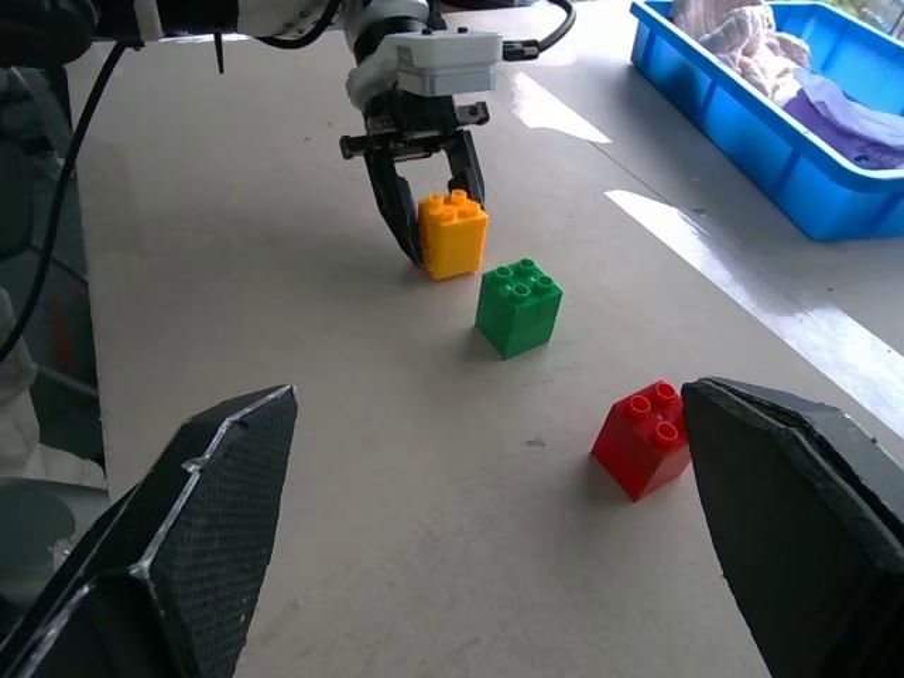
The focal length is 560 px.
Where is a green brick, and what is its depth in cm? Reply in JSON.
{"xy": [519, 300], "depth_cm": 26.4}
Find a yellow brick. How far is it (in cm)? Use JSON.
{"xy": [454, 222], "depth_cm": 29.7}
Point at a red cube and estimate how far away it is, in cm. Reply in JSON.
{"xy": [641, 441], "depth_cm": 21.9}
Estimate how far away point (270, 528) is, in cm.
8.7
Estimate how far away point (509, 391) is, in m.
0.270
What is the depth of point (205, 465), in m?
0.068
